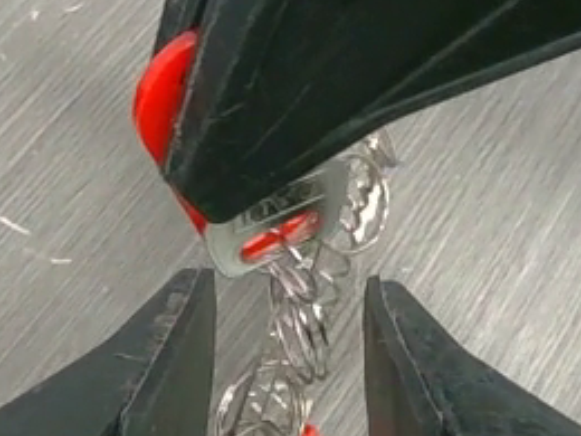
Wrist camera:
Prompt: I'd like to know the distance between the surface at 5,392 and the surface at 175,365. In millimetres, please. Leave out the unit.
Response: 263

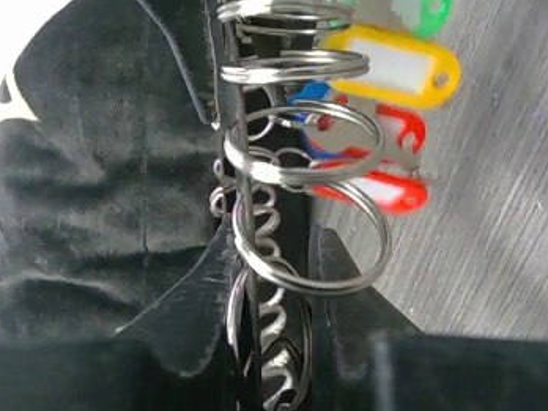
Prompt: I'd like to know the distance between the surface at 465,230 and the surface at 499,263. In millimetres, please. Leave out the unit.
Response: 26

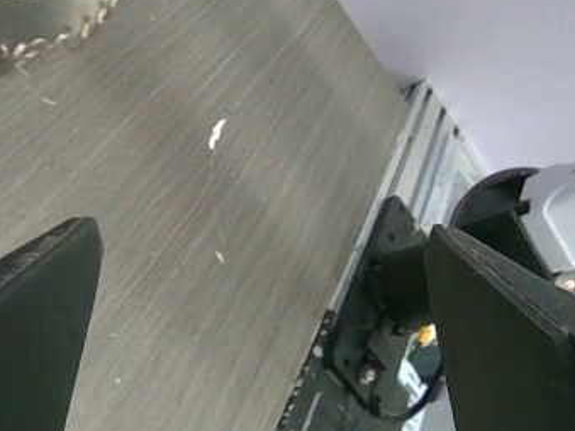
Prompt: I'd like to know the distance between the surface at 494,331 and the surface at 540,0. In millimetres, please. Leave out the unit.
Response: 647

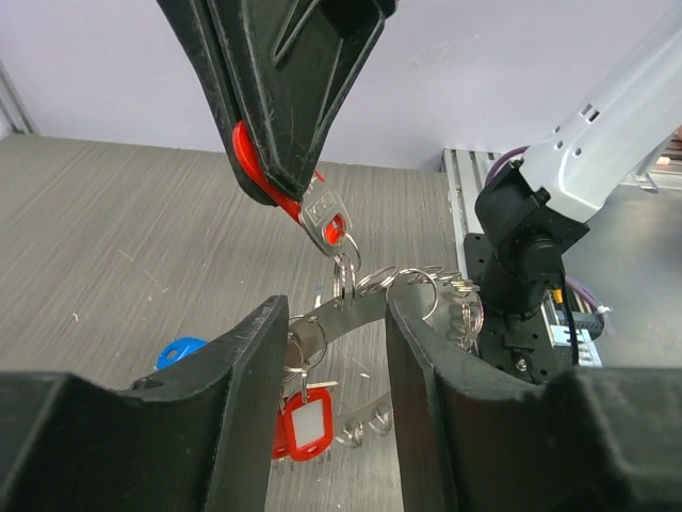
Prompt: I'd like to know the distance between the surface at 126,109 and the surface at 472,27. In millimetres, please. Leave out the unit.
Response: 541

